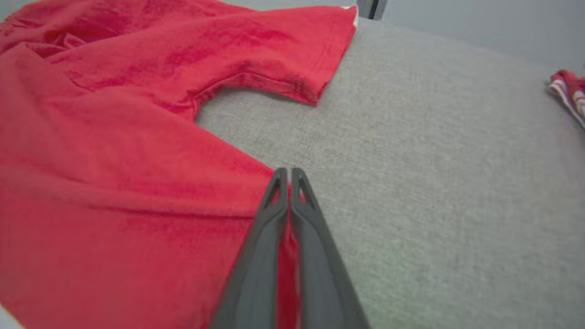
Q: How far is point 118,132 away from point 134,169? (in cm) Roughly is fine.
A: ~3 cm
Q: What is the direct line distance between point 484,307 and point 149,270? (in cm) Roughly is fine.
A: ~15 cm
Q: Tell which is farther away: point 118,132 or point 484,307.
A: point 118,132
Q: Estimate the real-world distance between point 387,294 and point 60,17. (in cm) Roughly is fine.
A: ~30 cm
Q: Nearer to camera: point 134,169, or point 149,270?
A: point 149,270
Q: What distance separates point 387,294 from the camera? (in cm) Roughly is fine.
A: ~10 cm
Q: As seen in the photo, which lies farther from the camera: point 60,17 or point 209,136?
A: point 60,17
